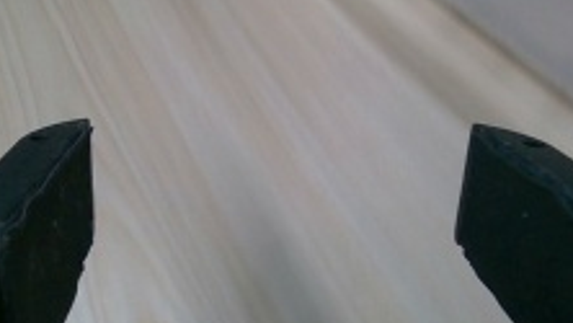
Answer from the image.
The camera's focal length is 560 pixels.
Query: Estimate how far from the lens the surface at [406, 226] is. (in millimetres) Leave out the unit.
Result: 179
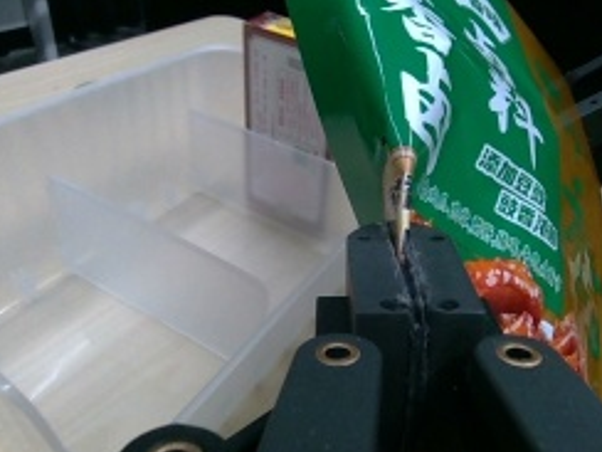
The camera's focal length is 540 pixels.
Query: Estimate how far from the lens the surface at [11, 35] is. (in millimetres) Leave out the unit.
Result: 1758
